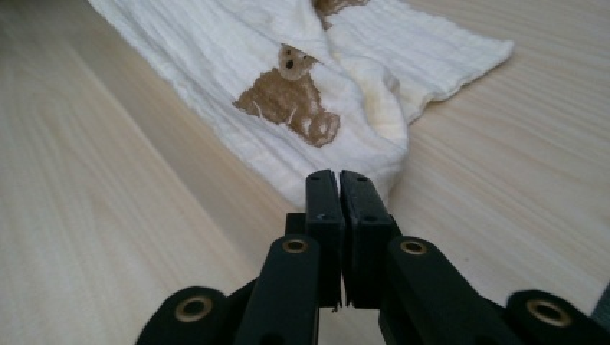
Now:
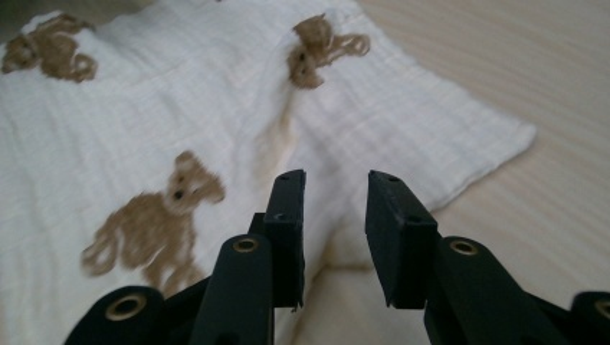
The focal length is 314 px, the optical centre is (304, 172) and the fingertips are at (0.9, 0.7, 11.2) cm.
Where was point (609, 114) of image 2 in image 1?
[575, 31]
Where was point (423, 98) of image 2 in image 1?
[418, 31]
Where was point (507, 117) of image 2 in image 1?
[489, 38]
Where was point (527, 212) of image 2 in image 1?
[511, 103]
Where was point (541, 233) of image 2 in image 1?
[523, 116]
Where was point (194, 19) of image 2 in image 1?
out of view
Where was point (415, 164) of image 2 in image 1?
[415, 76]
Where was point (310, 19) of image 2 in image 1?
out of view
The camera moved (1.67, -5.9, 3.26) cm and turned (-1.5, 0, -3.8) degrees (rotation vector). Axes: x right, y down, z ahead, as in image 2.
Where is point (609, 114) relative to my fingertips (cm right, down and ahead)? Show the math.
In image 1: (575, 31)
Lens distortion: small
With the camera's turn undone = (575, 31) rotated by (1.5, 0, 3.8) degrees = (587, 40)
Shift in y = 40 - 114 = -74 px
Pixels from centre = 40 - 172 = -132 px
Depth = (focal length * move down - pixels from centre * move ahead) / shift = (314 * (-5.9) - (-132) * 3.26) / (-74) = (-1852.6 - (-430.32)) / (-74) = -1422.28 / (-74) = 19.2 cm
Right of the camera ≈ 18.8 cm
Down from the camera ≈ -3.6 cm
Offset = (right, down, depth) - fingertips = (18.8, -3.6, 19.2) - (0.9, 0.7, 11.2) = (17.9, -4.3, 8.0) cm
Between the fingers? no
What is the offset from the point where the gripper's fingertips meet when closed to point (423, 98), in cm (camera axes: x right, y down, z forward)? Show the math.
In image 1: (418, 31)
Lens distortion: small
With the camera's turn undone = (418, 31) rotated by (1.5, 0, 3.8) degrees = (429, 29)
Shift in y = 29 - 98 = -69 px
Pixels from centre = 29 - 172 = -143 px
Depth = (focal length * move down - pixels from centre * move ahead) / shift = (314 * (-5.9) - (-143) * 3.26) / (-69) = (-1852.6 - (-466.18)) / (-69) = -1386.42 / (-69) = 20.1 cm
Right of the camera = (x - centre x) * depth / focal length = (423 - 304) * 20.1 / 314 = 7.6 cm
Down from the camera = (y - centre y) * depth / focal length = (98 - 172) * 20.1 / 314 = -4.7 cm
Offset = (right, down, depth) - fingertips = (7.6, -4.7, 20.1) - (0.9, 0.7, 11.2) = (6.7, -5.4, 8.9) cm
Between the fingers? no
